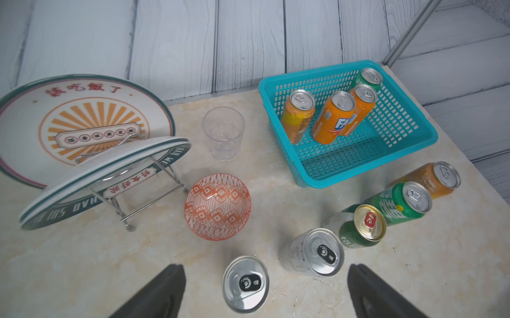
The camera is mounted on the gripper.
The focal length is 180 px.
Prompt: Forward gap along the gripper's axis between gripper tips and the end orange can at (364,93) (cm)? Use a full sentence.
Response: In the pointing direction, the distance still to close between the jaws and the end orange can at (364,93) is 35.6 cm.

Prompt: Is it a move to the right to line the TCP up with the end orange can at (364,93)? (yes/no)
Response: yes

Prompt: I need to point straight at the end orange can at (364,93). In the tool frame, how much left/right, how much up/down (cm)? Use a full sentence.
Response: To center the end orange can at (364,93) on the tool axis, the gripper moves 22.5 cm to the right and 4.9 cm up.

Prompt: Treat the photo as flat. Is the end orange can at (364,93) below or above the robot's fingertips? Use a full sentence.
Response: The end orange can at (364,93) appears above the robot's fingertips in the photo.

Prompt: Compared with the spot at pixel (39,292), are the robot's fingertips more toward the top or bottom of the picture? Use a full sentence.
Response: The robot's fingertips are closer to the top edge than the spot at pixel (39,292).

